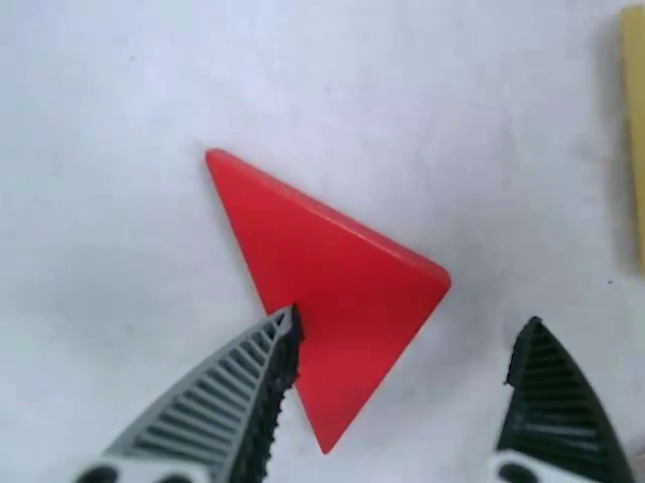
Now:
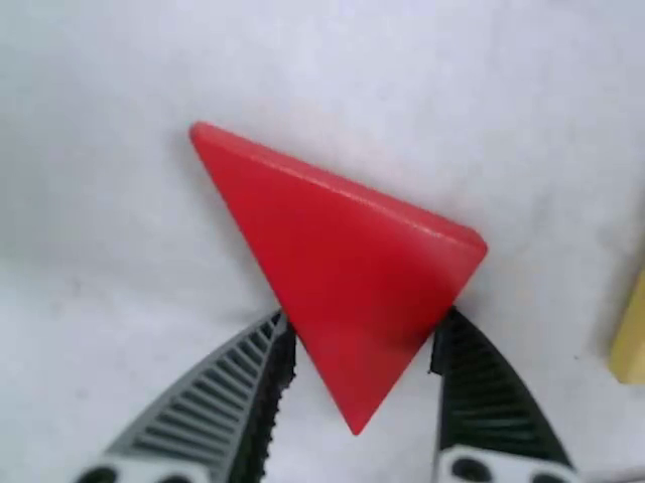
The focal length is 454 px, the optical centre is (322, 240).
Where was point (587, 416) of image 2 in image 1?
[629, 330]
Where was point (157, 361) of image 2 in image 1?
hidden
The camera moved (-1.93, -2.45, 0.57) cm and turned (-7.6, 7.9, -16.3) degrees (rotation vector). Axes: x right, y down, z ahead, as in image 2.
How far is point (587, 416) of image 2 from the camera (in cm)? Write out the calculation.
Match in image 1: (629, 330)
Lens distortion: small
With the camera's turn undone = (629, 330) rotated by (7.6, -7.9, 16.3) degrees = (514, 331)
Disparity in y = 331 - 416 = -85 px
Pixels from centre = 331 - 240 = 91 px
Depth = (focal length · move down - pixels from centre · move ahead) / disparity = (454 · (-2.45) - 91 · 0.57) / (-85) = (-1112.3 - 51.87) / (-85) = -1164.17 / (-85) = 13.7 cm
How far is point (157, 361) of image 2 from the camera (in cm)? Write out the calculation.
Match in image 1: hidden, so can't triangulate
Depth by eye ≈ 13.3 cm
